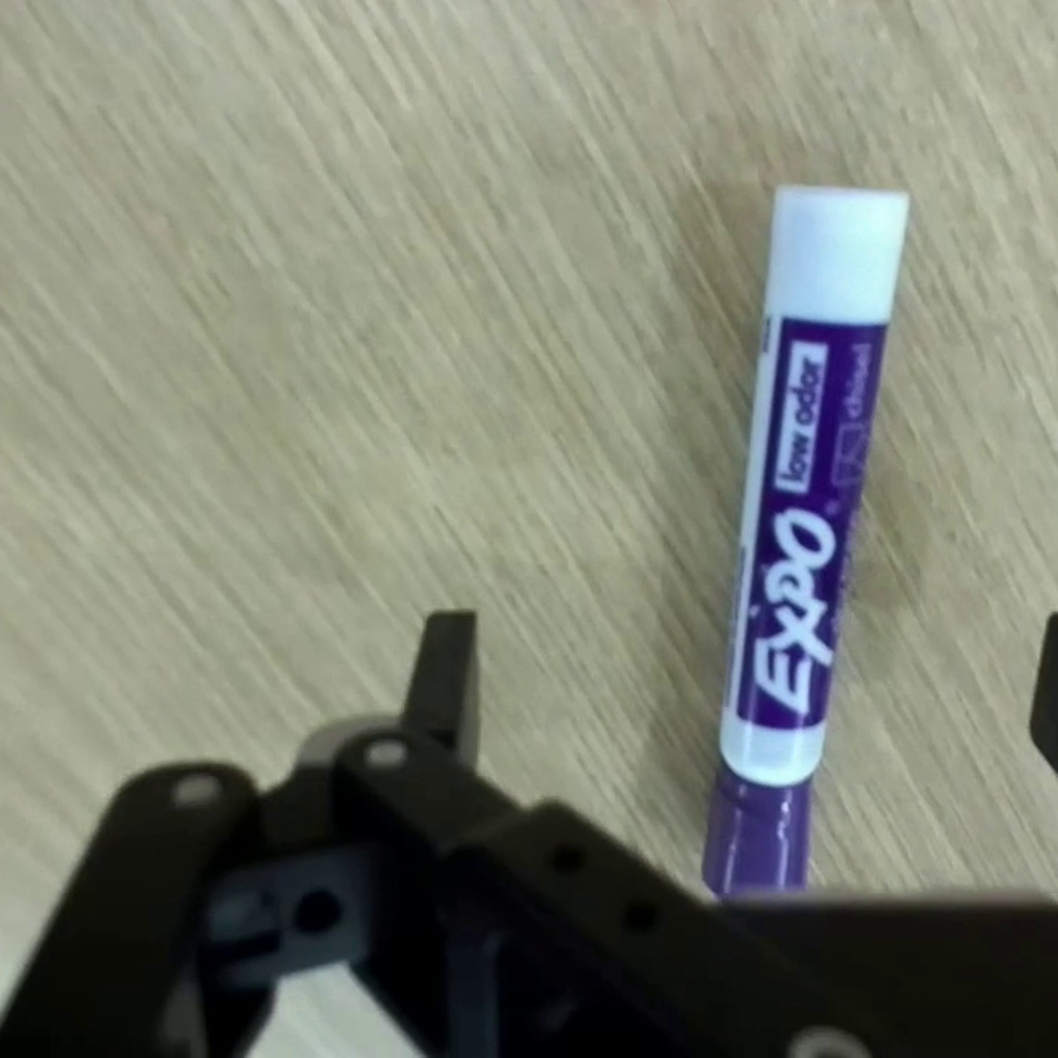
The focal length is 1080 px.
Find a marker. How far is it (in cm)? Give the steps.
Location: (808, 498)
Edges: (739, 535), (850, 547)
Size in pixels = √((850 - 739)² + (547 - 535)²) = 112 px
Real size ≈ 1.7 cm
Depth = focal length × real size / size in pixels = 1080 × 1.7 / 112 = 16.4 cm
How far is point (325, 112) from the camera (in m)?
0.167
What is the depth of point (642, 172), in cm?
17.0
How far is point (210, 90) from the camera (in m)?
0.165
